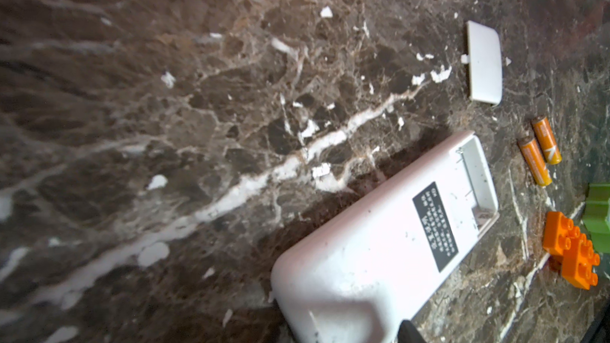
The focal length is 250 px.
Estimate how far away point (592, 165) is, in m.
0.288
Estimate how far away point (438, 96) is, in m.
0.152
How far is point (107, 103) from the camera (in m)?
0.074
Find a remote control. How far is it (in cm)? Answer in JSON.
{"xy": [382, 253], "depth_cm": 9.9}
